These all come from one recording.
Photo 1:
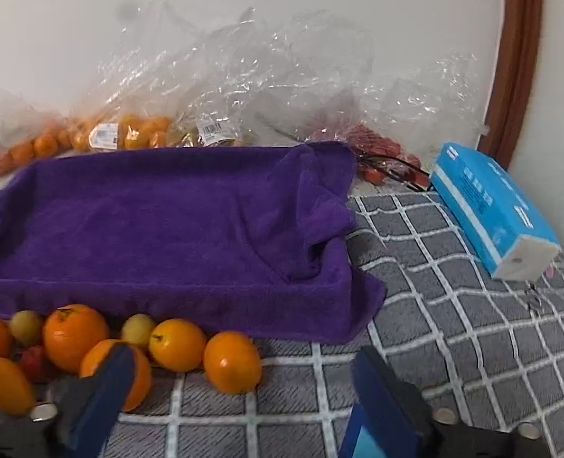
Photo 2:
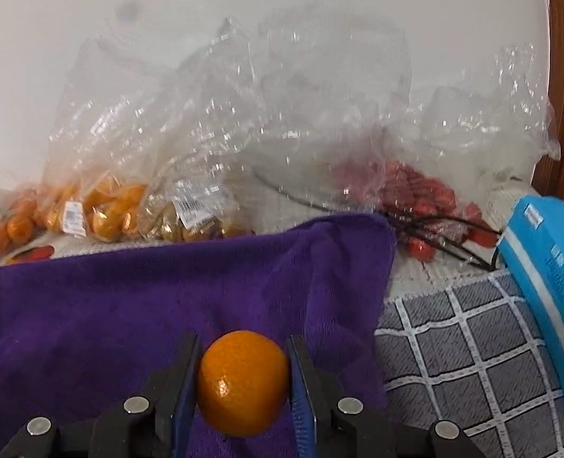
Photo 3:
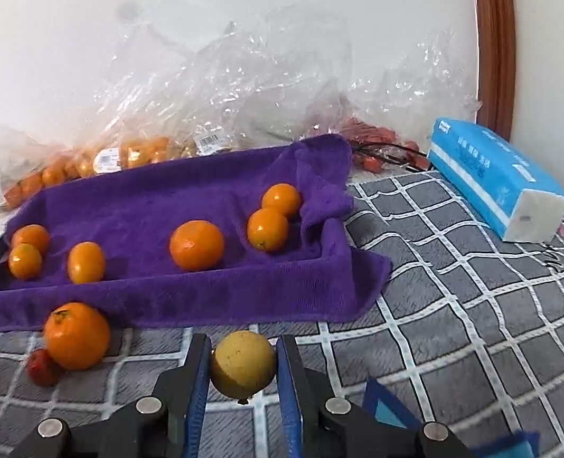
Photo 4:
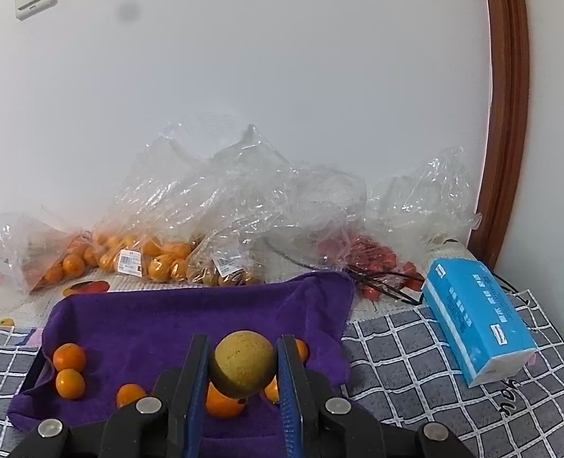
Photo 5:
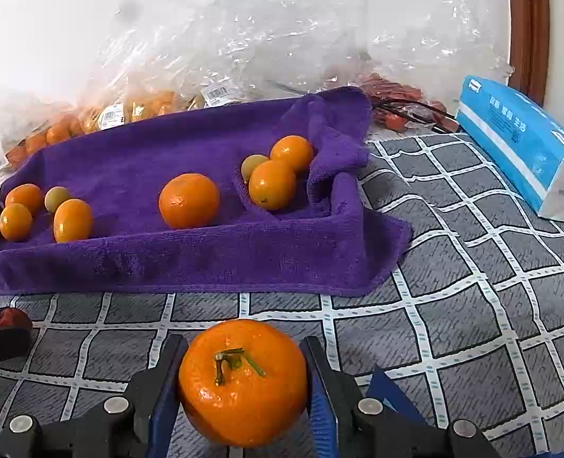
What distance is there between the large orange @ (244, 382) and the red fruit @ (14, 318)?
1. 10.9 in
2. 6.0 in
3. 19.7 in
2.

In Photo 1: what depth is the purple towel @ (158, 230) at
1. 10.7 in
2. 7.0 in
1.

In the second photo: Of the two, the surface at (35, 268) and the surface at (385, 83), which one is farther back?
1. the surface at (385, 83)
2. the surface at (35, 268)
2.

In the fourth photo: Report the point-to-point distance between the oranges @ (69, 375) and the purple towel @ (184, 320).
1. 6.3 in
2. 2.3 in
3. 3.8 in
1.

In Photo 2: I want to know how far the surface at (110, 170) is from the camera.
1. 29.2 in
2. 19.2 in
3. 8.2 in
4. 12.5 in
4.

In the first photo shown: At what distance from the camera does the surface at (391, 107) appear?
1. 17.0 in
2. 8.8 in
1.

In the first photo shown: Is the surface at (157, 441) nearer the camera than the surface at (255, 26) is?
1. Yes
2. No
1.

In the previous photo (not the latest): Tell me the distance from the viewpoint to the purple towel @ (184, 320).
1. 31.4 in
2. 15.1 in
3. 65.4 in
2.

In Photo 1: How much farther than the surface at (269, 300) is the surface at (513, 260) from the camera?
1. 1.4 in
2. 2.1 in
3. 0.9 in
2.

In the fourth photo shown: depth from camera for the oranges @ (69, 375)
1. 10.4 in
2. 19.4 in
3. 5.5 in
1.

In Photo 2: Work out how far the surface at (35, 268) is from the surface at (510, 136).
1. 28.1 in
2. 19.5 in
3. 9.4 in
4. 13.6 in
2.

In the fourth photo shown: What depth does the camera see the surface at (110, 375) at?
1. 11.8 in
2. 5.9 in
1.

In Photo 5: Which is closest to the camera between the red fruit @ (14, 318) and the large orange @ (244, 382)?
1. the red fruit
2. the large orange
2.

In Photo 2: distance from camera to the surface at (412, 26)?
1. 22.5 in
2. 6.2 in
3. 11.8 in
3.

